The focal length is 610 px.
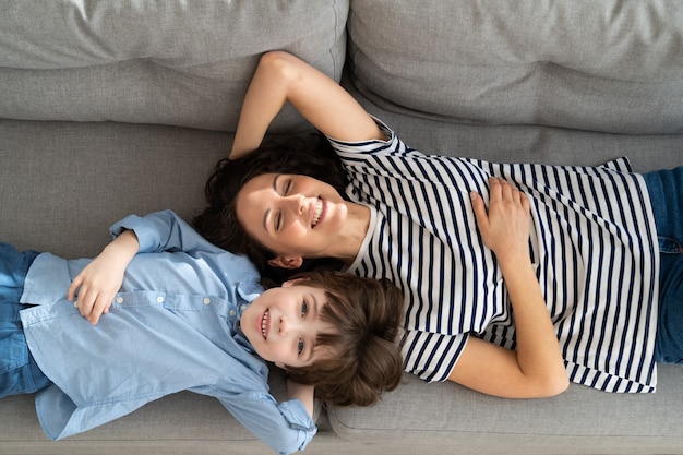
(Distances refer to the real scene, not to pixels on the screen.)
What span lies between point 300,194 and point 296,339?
0.34m

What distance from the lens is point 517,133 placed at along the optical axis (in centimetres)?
181

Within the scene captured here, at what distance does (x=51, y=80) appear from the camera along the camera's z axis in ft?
5.32

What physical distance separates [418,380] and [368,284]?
1.00 ft

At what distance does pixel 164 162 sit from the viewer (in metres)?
1.75

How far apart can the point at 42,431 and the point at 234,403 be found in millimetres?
488

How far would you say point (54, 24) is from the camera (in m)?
1.46

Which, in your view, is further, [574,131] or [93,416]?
[574,131]

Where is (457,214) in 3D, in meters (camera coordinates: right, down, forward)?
(0.30, -0.03, 1.57)

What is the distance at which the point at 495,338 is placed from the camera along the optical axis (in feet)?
5.42

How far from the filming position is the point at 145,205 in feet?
5.66

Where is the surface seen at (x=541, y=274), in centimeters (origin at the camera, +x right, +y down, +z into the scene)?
(52, 12, 158)

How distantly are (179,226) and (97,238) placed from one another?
10.7 inches

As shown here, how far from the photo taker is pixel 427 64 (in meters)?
1.60

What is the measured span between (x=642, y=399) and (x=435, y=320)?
0.58 m

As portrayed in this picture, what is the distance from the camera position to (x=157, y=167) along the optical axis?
175 cm

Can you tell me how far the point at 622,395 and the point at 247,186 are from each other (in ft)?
3.61

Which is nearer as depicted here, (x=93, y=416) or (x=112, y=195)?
(x=93, y=416)

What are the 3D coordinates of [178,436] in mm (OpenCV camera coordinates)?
(-410, 527, 1544)

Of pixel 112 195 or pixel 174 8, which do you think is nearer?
pixel 174 8

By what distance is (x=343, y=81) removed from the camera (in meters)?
1.83
